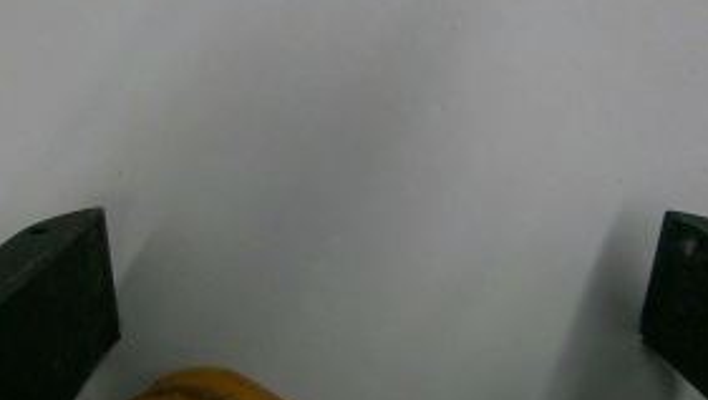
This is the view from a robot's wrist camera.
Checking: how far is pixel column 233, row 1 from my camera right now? Approximately 11.2 cm.
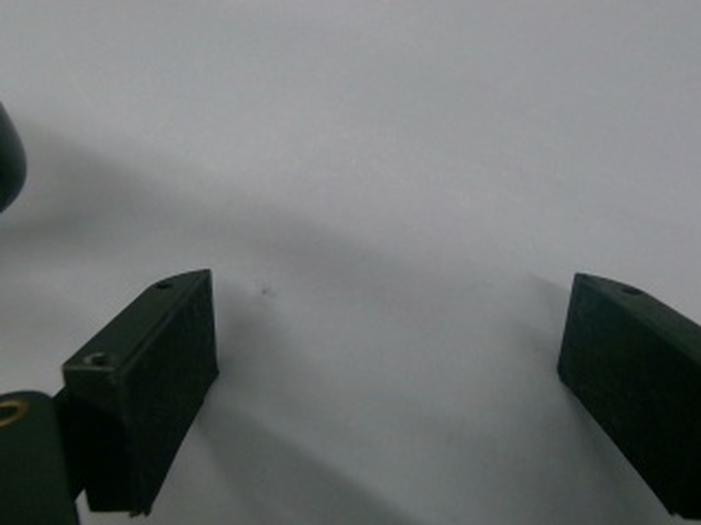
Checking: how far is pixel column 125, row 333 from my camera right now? Approximately 6.4 cm.
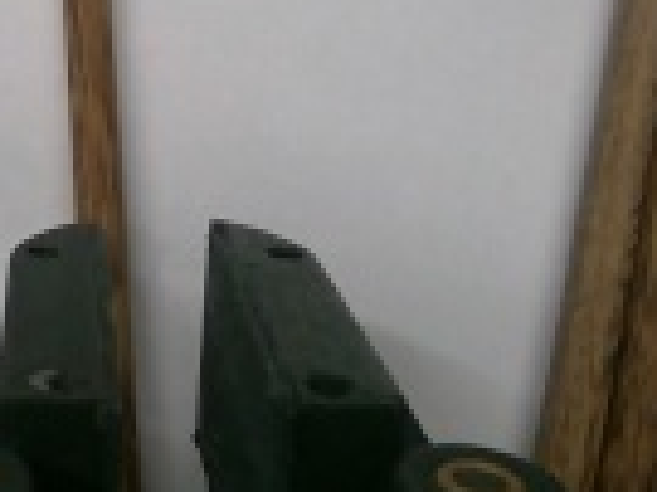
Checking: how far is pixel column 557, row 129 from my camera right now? Approximately 15.1 cm.
